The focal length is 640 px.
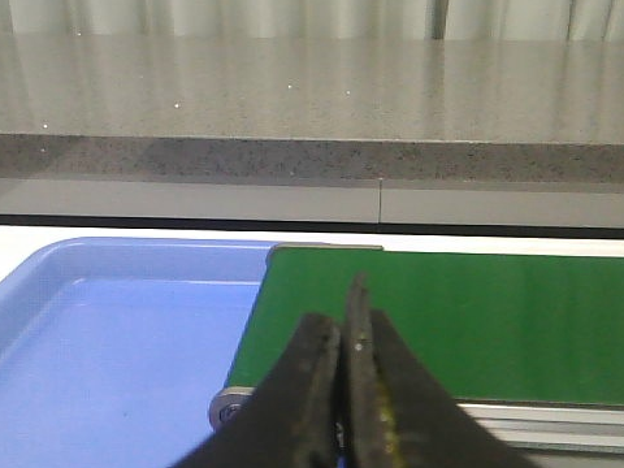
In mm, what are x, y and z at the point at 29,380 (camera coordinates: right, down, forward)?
(-182, 94, 429)

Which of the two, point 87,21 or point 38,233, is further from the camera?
point 87,21

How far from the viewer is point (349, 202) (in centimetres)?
61.7

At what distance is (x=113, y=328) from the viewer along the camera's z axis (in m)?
0.480

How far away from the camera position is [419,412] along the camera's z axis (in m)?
0.080

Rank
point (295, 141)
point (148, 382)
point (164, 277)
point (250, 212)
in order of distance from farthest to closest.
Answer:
point (250, 212) → point (295, 141) → point (164, 277) → point (148, 382)

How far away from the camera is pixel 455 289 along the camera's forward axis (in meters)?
0.392

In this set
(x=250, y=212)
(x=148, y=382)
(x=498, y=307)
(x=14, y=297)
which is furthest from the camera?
(x=250, y=212)

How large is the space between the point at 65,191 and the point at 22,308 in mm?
188

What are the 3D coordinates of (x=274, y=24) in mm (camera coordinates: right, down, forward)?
(-64, -365, 1098)

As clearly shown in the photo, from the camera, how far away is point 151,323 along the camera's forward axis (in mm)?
486

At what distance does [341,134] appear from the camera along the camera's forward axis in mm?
599

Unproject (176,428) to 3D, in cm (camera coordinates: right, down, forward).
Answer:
(-7.9, 11.3, 38.5)

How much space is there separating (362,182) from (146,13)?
67.6 centimetres

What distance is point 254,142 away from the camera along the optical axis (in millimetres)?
597

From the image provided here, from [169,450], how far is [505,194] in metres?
0.380

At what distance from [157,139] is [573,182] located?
1.278 feet

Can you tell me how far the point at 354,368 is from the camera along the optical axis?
9.7 centimetres

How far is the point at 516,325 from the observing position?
1.166 feet

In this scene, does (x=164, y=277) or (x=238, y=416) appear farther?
(x=164, y=277)

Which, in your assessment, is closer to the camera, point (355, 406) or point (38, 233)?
point (355, 406)

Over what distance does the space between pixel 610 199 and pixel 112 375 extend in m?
0.451

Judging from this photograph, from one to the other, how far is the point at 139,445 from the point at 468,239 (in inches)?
13.91
